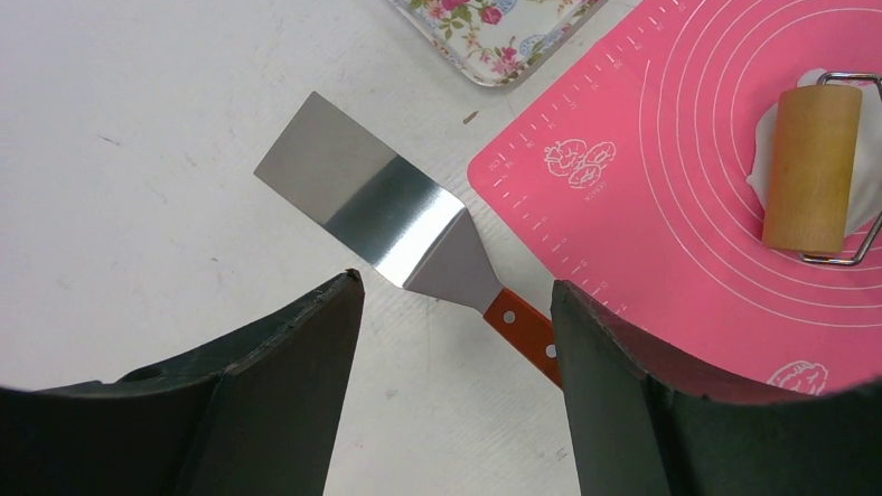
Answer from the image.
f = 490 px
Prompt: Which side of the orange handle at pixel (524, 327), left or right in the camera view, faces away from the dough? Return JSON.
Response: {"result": "left"}

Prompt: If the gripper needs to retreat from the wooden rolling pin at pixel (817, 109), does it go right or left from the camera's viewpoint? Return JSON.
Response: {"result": "left"}

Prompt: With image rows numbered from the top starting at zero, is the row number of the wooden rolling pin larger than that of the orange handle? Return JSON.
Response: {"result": "no"}

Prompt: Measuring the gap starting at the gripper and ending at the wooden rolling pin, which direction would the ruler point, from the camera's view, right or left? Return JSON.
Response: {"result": "right"}

